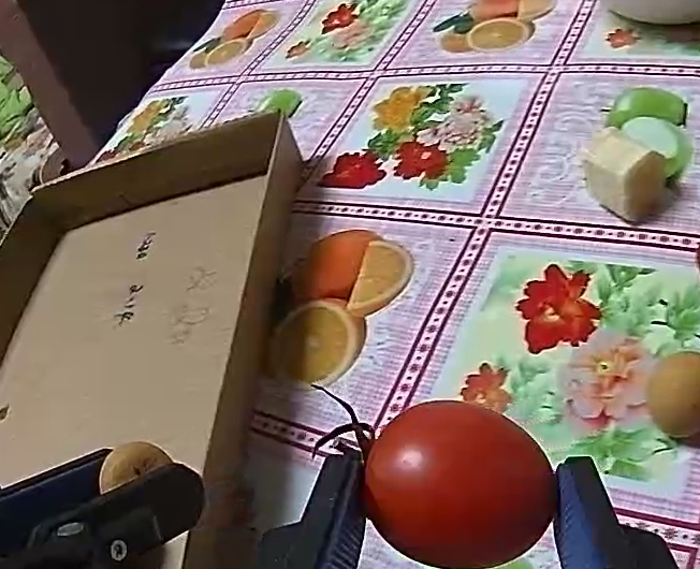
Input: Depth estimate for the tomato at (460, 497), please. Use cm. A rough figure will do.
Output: Approximately 10 cm.
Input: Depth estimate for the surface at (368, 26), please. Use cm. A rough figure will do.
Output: Approximately 47 cm.
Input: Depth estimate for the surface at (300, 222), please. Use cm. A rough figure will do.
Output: Approximately 35 cm.
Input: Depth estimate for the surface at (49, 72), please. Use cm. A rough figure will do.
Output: Approximately 130 cm.
